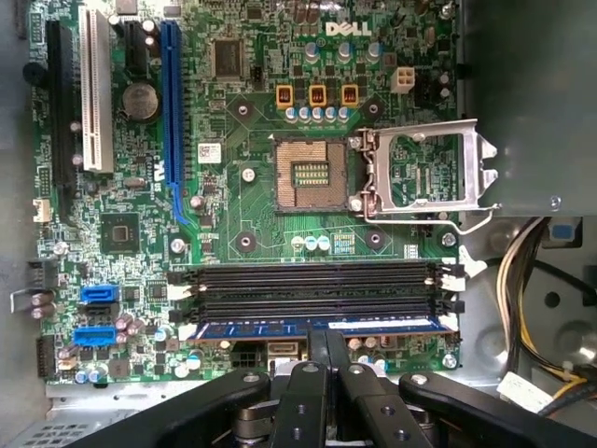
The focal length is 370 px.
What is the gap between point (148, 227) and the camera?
210 mm

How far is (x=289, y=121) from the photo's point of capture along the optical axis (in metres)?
0.210

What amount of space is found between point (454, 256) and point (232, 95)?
0.158 m

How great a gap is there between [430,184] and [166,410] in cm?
18.0

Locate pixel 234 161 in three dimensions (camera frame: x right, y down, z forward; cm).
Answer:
(-3.7, -3.8, 21.0)

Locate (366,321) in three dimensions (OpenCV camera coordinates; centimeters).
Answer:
(3.7, 5.1, 20.2)

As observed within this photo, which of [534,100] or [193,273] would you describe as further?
[193,273]

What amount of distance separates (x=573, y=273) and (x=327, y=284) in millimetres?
157

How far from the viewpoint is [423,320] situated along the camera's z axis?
203 millimetres

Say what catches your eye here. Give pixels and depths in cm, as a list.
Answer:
- motherboard [242, 201]: 21.1 cm
- open chip socket [308, 173]: 21.1 cm

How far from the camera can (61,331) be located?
21.0 centimetres

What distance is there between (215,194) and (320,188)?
0.196 ft

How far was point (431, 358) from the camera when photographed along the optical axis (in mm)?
218

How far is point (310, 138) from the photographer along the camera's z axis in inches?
8.27

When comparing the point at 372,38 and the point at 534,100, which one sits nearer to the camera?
the point at 534,100

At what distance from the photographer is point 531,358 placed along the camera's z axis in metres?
0.217

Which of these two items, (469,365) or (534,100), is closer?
(534,100)

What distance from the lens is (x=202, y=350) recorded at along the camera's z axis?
8.39 inches
